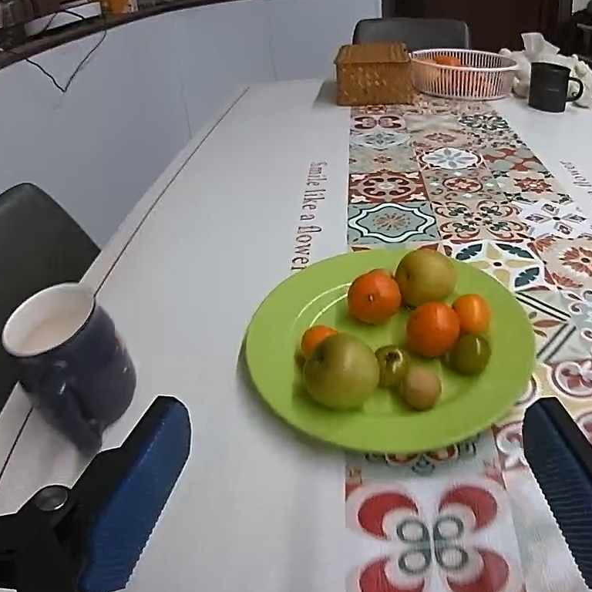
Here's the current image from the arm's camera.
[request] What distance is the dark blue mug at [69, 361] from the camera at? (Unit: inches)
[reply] 10.3 in
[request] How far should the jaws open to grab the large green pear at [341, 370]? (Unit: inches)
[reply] 1.8 in
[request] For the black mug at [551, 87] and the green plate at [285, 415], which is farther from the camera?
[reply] the black mug
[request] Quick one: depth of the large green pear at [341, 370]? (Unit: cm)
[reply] 28.7 cm
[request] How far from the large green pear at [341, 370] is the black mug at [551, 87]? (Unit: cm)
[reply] 83.4 cm
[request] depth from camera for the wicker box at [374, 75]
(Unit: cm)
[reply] 88.4 cm
